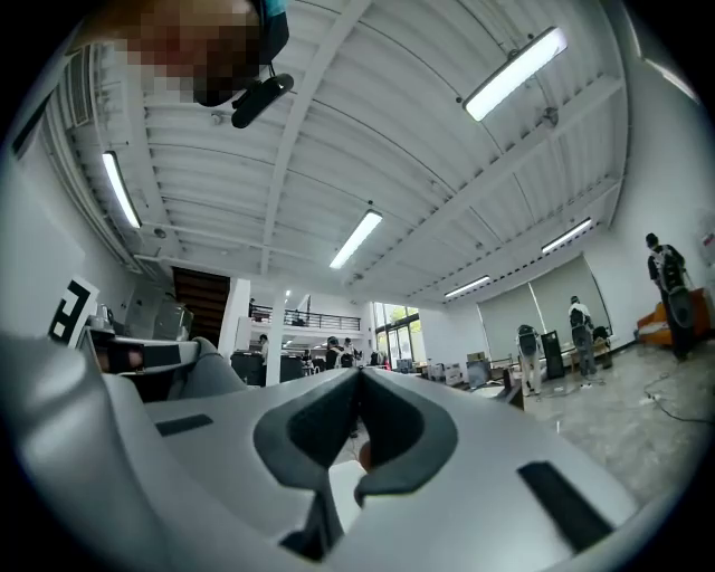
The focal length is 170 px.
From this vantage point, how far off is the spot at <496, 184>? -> Close to 1.43 m.
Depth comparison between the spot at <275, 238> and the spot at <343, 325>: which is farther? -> The spot at <343, 325>, I'd say.
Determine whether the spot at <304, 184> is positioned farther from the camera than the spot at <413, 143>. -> yes
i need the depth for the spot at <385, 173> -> I'd estimate 1.60 m.
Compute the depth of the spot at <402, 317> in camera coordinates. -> Approximately 5.70 m.
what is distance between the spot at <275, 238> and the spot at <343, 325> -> Roughly 4.18 m in a straight line.
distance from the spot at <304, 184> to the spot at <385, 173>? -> It comes to 0.90 m.
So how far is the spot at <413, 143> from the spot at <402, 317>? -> ~5.13 m
